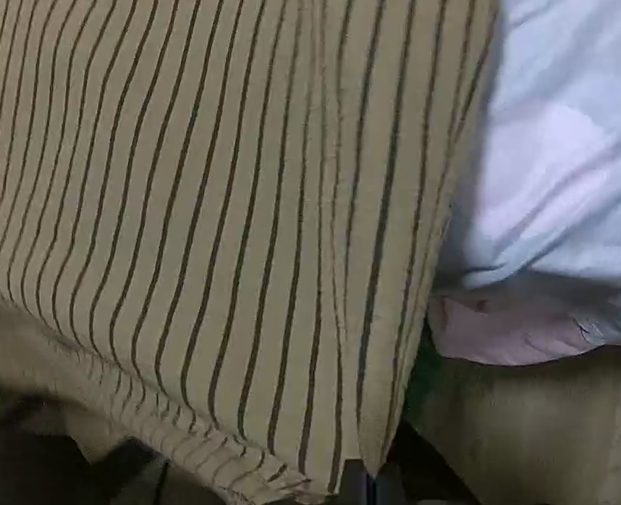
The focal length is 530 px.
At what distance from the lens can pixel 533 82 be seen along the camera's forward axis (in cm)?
22.3

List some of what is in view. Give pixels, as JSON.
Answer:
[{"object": "striped shirt", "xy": [165, 114]}]

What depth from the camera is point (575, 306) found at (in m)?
0.326

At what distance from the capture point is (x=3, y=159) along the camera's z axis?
10.28 inches

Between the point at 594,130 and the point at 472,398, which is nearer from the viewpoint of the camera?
the point at 594,130

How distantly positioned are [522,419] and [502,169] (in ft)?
1.770

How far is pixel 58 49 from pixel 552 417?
0.690 meters

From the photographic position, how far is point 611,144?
0.713 ft

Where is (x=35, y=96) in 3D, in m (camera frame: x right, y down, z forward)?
(-0.146, -0.088, 0.256)

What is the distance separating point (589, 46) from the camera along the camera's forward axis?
220 mm

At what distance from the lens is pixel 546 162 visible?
22.3cm

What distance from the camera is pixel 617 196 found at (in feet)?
0.721

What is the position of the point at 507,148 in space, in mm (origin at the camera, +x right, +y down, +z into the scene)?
(85, -48, 227)

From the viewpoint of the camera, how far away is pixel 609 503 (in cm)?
63.5

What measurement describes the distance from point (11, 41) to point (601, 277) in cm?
33.7

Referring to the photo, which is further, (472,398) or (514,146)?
(472,398)

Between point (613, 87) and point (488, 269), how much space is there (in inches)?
4.25
